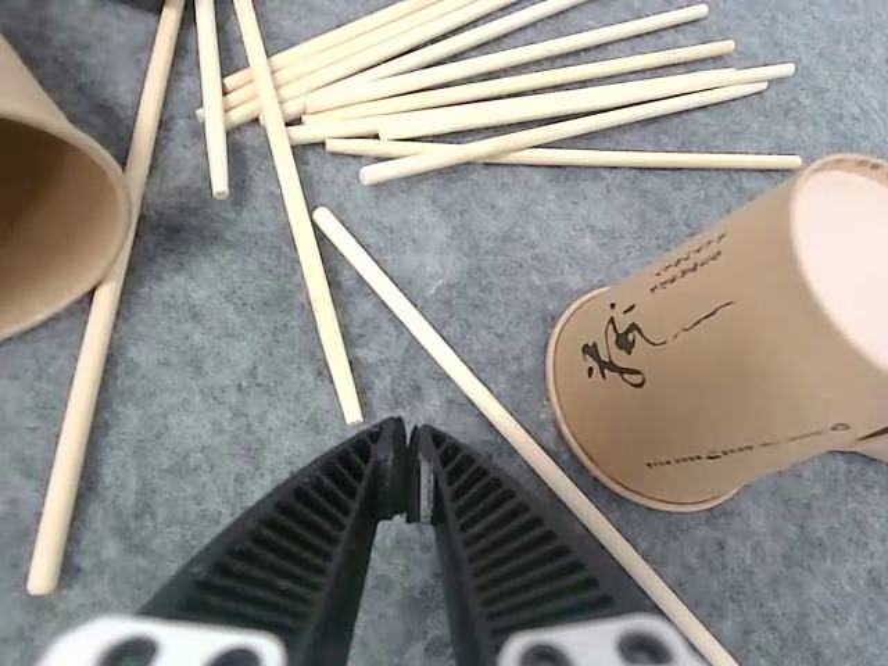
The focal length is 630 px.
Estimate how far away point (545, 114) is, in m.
0.210
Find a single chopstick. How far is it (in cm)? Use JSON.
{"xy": [472, 396], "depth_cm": 17.6}
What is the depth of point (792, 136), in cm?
25.0
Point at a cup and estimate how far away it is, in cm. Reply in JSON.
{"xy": [722, 361], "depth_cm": 12.9}
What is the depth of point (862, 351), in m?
0.108
